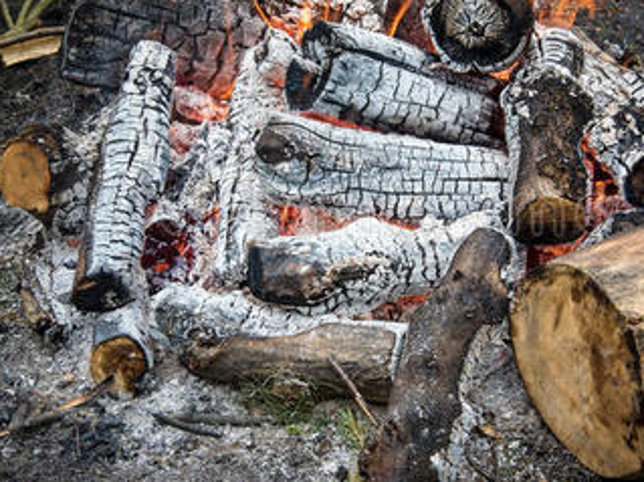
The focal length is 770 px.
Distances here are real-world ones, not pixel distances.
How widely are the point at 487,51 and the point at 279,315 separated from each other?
134cm

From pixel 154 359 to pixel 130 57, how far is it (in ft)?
4.75

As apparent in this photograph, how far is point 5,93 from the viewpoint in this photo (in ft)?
14.7

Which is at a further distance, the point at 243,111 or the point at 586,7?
the point at 586,7

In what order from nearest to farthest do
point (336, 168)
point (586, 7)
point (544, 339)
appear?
point (544, 339), point (336, 168), point (586, 7)

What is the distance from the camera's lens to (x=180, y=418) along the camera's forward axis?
2.79 meters

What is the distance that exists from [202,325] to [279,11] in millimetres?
1719

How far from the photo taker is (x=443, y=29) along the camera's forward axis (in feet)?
9.97

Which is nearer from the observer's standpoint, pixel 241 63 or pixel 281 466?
pixel 281 466

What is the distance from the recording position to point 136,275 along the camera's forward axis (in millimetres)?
3013

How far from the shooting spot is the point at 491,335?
116 inches

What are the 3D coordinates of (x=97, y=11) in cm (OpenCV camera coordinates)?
(-107, -111, 376)

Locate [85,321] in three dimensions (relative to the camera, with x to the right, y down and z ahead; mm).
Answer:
(-932, 316, 3201)

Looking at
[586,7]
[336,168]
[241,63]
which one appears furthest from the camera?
[586,7]

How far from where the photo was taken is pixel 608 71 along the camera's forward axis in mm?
3241

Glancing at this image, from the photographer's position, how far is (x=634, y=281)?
2.15 meters

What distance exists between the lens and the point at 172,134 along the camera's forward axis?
145 inches

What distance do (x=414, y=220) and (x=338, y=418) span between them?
2.84 ft

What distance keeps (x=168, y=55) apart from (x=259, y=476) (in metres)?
1.97

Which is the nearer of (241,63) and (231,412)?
(231,412)

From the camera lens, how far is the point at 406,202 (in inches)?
121

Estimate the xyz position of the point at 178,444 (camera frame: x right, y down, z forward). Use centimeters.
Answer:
(-48, 69, 273)

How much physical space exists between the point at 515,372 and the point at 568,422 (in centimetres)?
36
